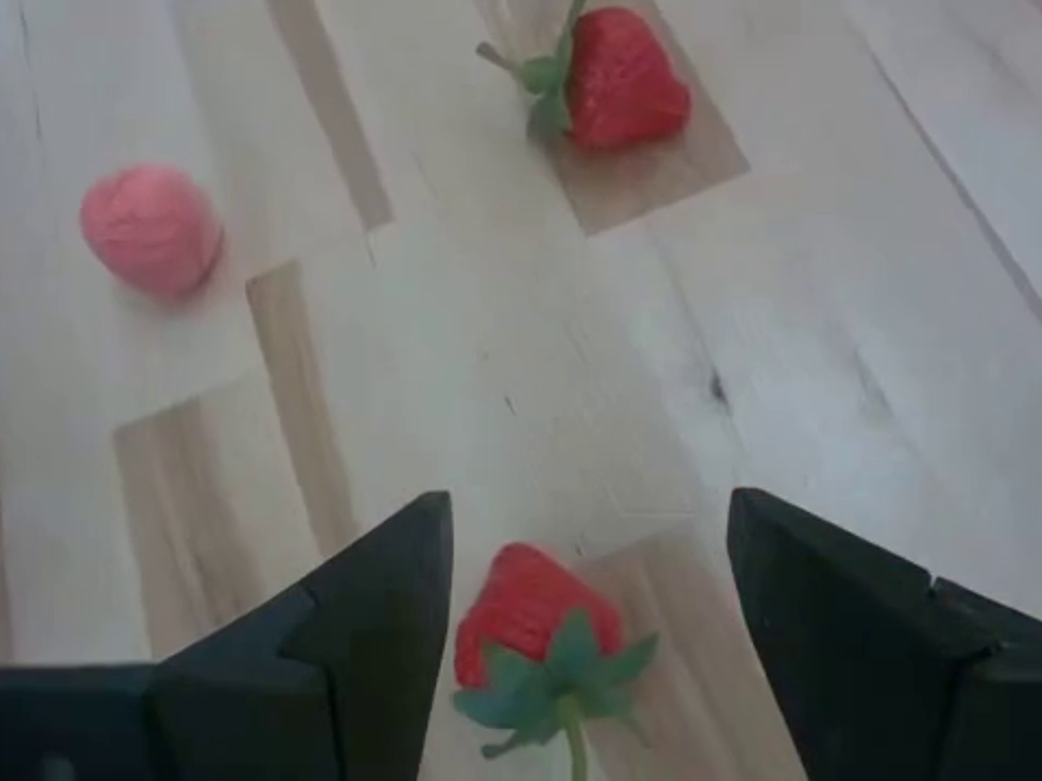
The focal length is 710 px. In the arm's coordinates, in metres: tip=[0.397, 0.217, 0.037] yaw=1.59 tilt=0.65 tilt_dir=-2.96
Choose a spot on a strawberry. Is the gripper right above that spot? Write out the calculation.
Strawberry: at (535, 630)
Where the gripper would land: (602, 541)
Error right in the image ≈ -0.011 m
Error up in the image ≈ -0.018 m
Image right, in the arm's axes = (cos(yaw), sin(yaw)) = (cos(1.59), sin(1.59)) = (-0.019, 1.000)
Image up, in the arm's axes = (-sin(yaw), cos(yaw)) = (-1.000, -0.019)
Move = error right × image right + error up × image up = -0.011 × (-0.019, 1.000) + (-0.018) × (-1.000, -0.019) = (0.018, -0.011) m
New position = tip + move = (0.397, 0.217) + (0.018, -0.011) = (0.415, 0.206) m
Distance to move = √(0.018² + (-0.011)²) = 0.021 m
Lined up (within 0.02 m)? 0.021 ≥ 0.02, so no
